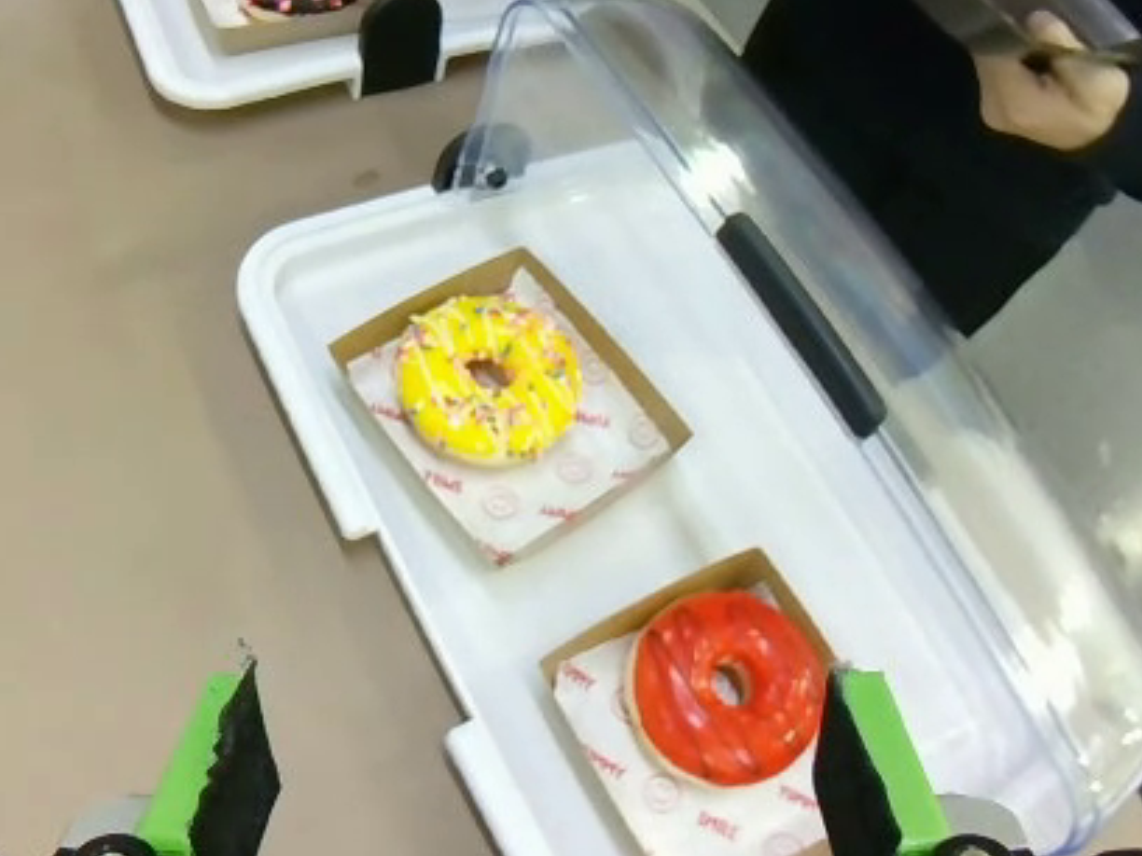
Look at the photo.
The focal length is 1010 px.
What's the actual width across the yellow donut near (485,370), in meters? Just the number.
0.096

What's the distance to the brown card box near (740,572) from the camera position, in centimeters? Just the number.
48.0

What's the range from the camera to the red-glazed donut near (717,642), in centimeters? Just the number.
45.2

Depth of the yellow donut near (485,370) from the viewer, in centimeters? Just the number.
50.9

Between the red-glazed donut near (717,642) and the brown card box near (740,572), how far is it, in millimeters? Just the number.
43

